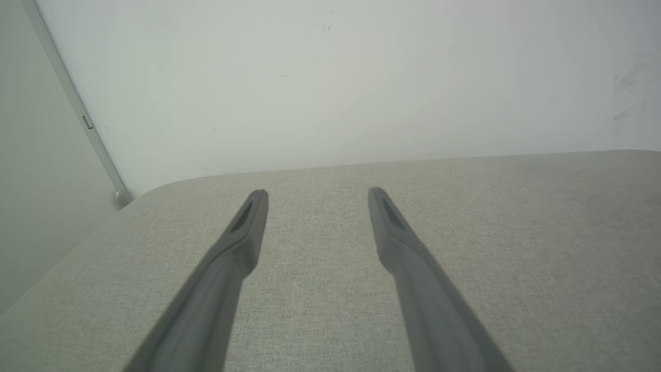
Compute the norm of the vector from the spot at pixel (476,51) to the wall corner strip @ (80,112). approx. 102.8cm
How much distance lies between the spot at pixel (73,184) and the spot at pixel (184,121), point to point? approx. 33.3cm
Estimate how far from the lens the wall corner strip @ (80,112) is. approx. 65.6cm
